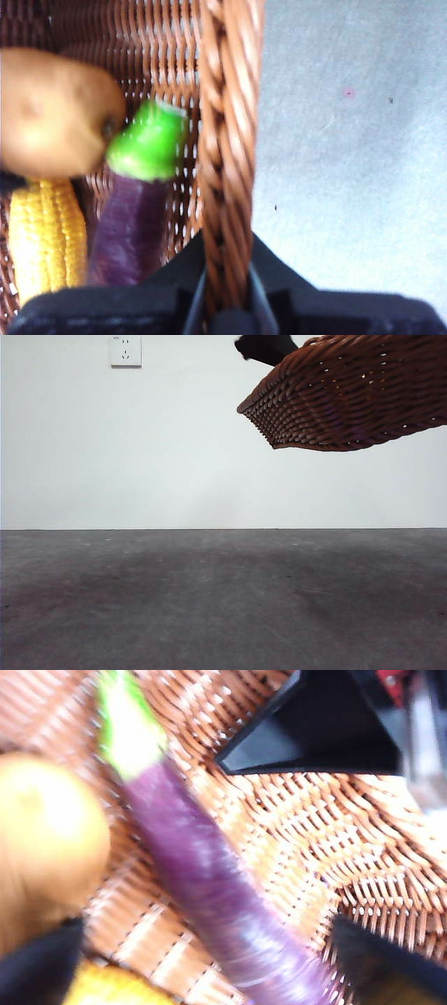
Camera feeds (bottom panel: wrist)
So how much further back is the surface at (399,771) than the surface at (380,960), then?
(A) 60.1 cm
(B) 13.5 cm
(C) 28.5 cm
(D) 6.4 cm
(D) 6.4 cm
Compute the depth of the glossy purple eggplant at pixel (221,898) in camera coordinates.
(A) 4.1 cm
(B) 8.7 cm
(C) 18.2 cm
(C) 18.2 cm
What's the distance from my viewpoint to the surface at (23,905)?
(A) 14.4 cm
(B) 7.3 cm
(A) 14.4 cm
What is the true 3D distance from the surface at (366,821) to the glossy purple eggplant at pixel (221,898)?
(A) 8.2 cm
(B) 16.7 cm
(A) 8.2 cm
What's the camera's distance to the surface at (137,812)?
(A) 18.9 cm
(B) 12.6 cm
(A) 18.9 cm
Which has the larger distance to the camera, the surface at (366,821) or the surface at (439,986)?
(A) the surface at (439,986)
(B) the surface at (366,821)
(B) the surface at (366,821)
